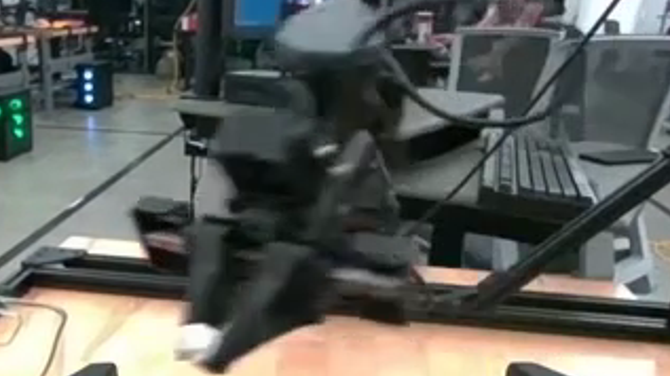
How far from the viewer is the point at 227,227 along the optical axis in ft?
1.344

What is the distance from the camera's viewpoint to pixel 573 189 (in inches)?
37.79

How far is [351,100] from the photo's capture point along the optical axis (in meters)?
0.431

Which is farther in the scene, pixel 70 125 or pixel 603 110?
pixel 70 125

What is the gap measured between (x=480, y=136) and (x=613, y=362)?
73.0cm

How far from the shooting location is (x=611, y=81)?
1634 millimetres

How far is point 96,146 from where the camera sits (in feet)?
15.951

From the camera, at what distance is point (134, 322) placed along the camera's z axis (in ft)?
2.245

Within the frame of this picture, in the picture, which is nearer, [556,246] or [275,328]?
[275,328]

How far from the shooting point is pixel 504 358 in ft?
2.244

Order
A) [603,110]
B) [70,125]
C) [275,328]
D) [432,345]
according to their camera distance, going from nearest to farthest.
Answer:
[275,328] → [432,345] → [603,110] → [70,125]

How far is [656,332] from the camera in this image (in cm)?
75.5

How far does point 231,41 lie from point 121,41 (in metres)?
4.617

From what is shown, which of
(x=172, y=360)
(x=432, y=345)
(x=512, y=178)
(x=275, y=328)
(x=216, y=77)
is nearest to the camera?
(x=275, y=328)

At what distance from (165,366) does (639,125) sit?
136.9cm

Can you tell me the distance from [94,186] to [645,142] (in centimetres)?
311.1

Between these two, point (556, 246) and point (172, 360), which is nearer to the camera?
point (172, 360)

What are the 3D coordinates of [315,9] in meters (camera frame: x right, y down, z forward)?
(-0.014, -0.113, 0.455)

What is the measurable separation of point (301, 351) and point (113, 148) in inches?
176.34

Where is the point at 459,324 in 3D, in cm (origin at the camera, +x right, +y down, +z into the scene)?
(13.2, 14.8, 75.1)

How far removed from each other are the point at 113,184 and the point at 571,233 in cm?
363.7

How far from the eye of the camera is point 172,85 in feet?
18.170

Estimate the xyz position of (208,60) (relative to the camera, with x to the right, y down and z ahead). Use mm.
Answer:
(-220, -217, 1181)
